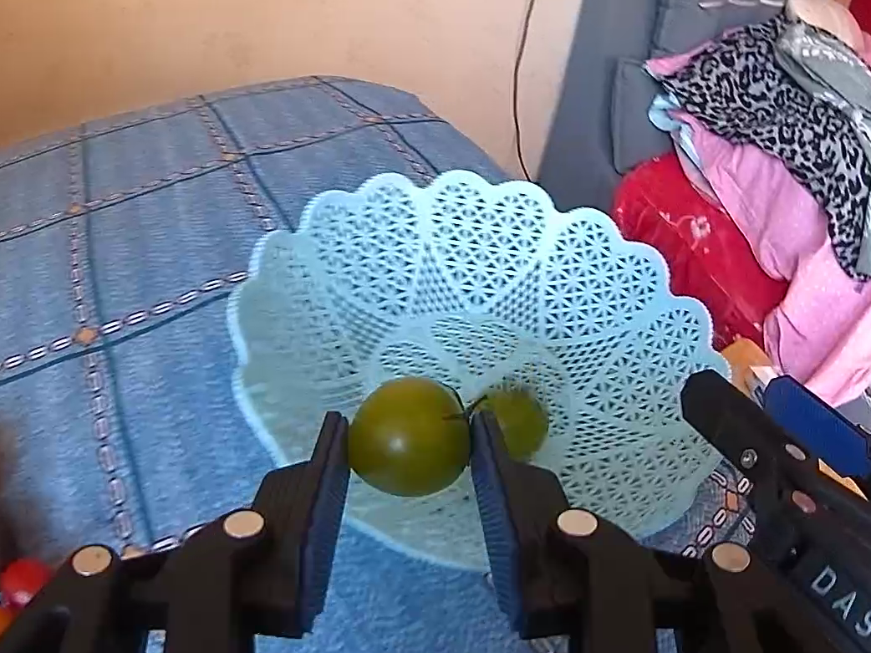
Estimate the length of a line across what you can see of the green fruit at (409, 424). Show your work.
Real span ≈ 2.8 cm
Edge pixels: (409, 377), (409, 496)
Apparent span = 496 − 377 = 119 px
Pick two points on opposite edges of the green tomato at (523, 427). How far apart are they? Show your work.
Real span ≈ 2.9 cm
Edge pixels: (498, 389), (538, 450)
Apparent span = √((538 − 498)² + (450 − 389)²) = 73 px
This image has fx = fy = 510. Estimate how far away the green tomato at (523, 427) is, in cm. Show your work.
Distance from the camera = focal length × real span / apparent span = 510 × 2.9 / 73 = 20.3 cm
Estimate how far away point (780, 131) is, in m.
0.94
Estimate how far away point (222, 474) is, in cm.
20.1
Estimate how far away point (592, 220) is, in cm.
26.6
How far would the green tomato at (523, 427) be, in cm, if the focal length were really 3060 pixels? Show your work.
Distance from the camera = focal length × real span / apparent span = 3060 × 2.9 / 73 = 121.6 cm
